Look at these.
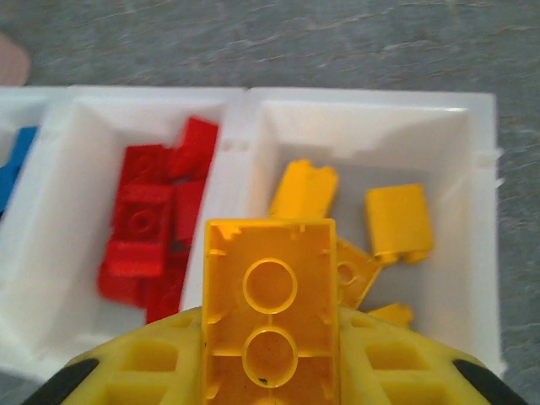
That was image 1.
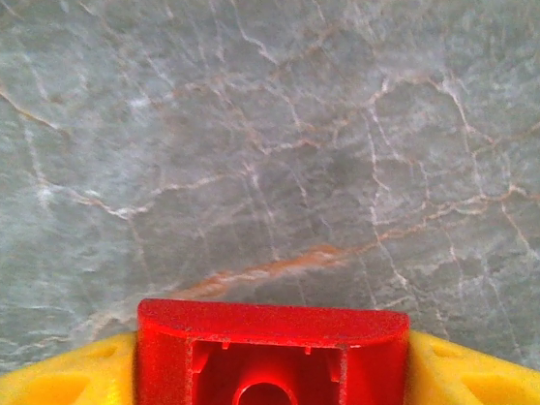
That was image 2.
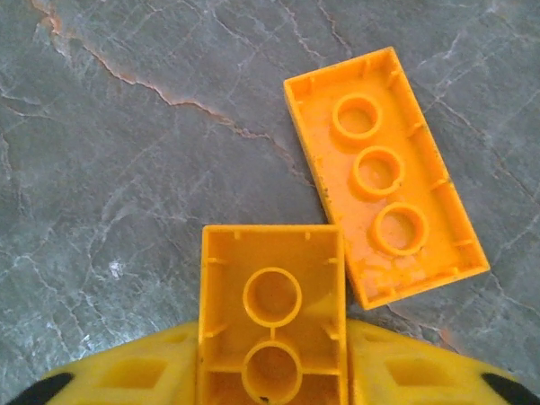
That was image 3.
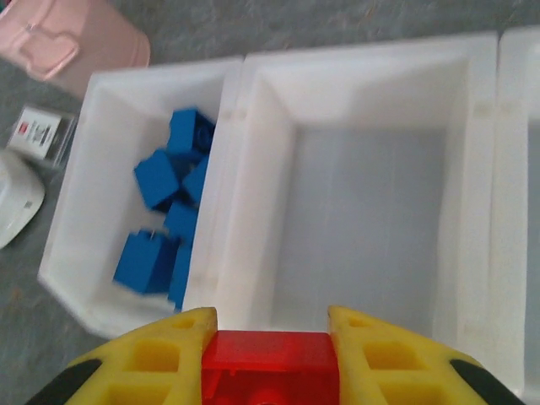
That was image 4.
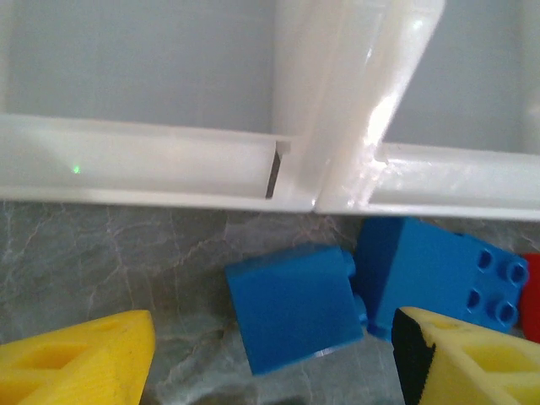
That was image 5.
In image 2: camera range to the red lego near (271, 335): 7.4 cm.
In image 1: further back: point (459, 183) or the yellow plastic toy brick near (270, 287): Point (459, 183).
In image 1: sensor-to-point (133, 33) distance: 32.5 cm.
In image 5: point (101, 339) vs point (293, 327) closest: Point (101, 339).
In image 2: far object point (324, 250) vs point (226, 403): Point (324, 250).
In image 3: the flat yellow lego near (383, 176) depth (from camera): 9.3 cm.
